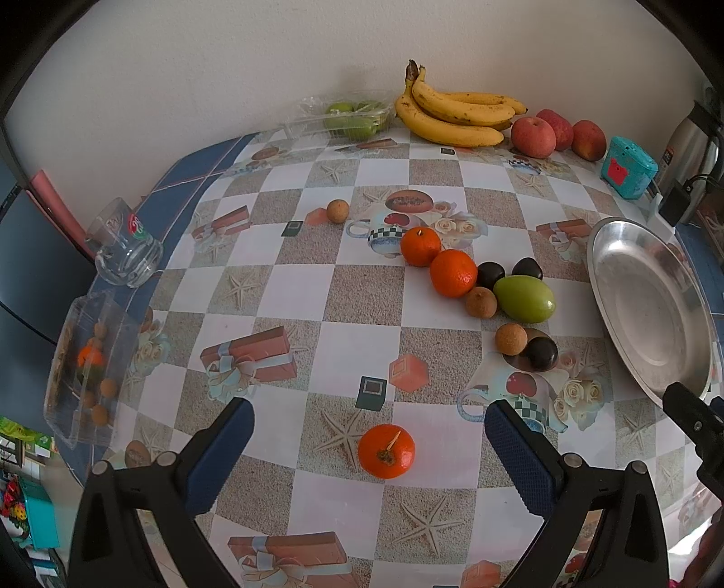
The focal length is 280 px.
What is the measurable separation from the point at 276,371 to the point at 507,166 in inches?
15.25

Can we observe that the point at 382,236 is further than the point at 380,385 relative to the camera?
Yes

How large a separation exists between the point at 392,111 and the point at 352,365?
0.386 meters

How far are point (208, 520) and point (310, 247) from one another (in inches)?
11.29

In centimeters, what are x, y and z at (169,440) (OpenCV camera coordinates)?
(-19.1, 11.9, 19.9)

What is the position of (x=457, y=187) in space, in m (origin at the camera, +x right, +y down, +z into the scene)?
(0.109, -0.157, 0.296)

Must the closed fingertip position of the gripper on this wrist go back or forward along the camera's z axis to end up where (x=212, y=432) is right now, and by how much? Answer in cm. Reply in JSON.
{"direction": "back", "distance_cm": 5.4}

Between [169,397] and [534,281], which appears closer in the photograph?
[534,281]

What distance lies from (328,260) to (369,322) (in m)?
0.081

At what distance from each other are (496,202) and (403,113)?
0.688 feet

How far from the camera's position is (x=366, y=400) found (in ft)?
0.660

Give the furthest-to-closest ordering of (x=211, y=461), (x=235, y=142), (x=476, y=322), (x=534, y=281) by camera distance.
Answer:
(x=235, y=142) > (x=476, y=322) > (x=534, y=281) > (x=211, y=461)

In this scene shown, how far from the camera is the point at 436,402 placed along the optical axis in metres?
0.193

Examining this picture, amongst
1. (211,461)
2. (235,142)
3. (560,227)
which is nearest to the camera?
(211,461)

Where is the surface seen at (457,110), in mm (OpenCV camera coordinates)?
(132, -300, 303)

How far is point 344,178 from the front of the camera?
1.077 feet

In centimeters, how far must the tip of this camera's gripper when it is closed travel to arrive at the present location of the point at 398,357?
8.8

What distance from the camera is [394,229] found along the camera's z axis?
27.9 centimetres

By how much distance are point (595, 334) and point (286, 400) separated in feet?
0.934

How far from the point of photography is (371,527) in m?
0.156

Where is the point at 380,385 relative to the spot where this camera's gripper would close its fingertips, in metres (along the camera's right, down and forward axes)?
(0.011, 0.016, 0.075)

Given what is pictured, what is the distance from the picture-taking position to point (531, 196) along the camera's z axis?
0.918 feet

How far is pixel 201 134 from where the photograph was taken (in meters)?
0.472

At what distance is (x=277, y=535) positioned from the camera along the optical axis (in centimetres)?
15.6

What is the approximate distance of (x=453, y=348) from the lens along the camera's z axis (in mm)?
213

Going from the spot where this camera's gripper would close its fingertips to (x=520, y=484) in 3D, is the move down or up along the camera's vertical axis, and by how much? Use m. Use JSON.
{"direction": "down", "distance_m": 0.022}

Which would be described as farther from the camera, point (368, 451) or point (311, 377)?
point (311, 377)
